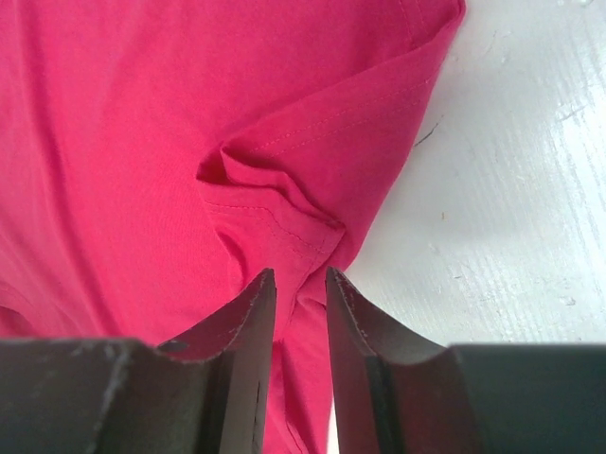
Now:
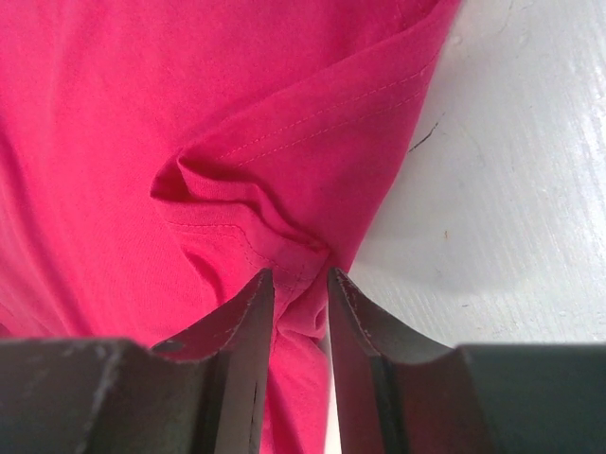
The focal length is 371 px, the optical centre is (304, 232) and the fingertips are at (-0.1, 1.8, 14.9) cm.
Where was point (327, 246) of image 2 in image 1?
[343, 225]
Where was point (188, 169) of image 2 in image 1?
[230, 157]
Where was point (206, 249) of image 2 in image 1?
[236, 229]
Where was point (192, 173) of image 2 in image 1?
[233, 160]
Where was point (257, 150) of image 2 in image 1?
[287, 143]
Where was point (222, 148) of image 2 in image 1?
[259, 140]
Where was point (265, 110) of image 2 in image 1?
[297, 110]
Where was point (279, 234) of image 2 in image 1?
[304, 213]
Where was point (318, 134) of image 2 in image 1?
[341, 130]
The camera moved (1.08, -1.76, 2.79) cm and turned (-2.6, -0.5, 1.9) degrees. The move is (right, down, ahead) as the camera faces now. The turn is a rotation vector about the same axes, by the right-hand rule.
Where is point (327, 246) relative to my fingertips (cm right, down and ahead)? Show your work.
In image 1: (343, 225)
Lens distortion: small
Without the rotation = (343, 225) rotated by (2.6, 0.5, -1.9) degrees = (346, 207)
Shift in y = 207 − 246 = -39 px
Pixels from centre = 207 − 232 = -25 px
Depth = (focal length × move down − pixels from centre × move ahead) / shift = (371 × (-1.76) − (-25) × 2.79) / (-39) = (-652.96 − (-69.75)) / (-39) = -583.21 / (-39) = 15.0 cm
Right of the camera = (x − centre x) × depth / focal length = (327 − 304) × 15.0 / 371 = 0.9 cm
Down from the camera = (y − centre y) × depth / focal length = (246 − 232) × 15.0 / 371 = 0.6 cm
From the fingertips = (right, down, depth) − fingertips = (0.9, 0.6, 15.0) − (-0.1, 1.8, 14.9) = (1.0, -1.2, 0.1) cm
Would closing now pinch that exact spot? maybe
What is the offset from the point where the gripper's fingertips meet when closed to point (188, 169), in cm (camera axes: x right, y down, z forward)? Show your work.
In image 1: (230, 157)
Lens distortion: small
Without the rotation = (230, 157) rotated by (2.6, 0.5, -1.9) degrees = (230, 142)
Shift in x = 230 − 188 = 42 px
Pixels from centre = 230 − 304 = -74 px
Depth = (focal length × move right − pixels from centre × move ahead) / shift = (371 × 1.08 − (-74) × 2.79) / 42 = (400.68 − (-206.46)) / 42 = 607.14 / 42 = 14.5 cm
Right of the camera = (x − centre x) × depth / focal length = (188 − 304) × 14.5 / 371 = -4.5 cm
Down from the camera = (y − centre y) × depth / focal length = (169 − 232) × 14.5 / 371 = -2.5 cm
From the fingertips = (right, down, depth) − fingertips = (-4.5, -2.5, 14.5) − (-0.1, 1.8, 14.9) = (-4.4, -4.3, -0.4) cm
Would closing now pinch that exact spot? no
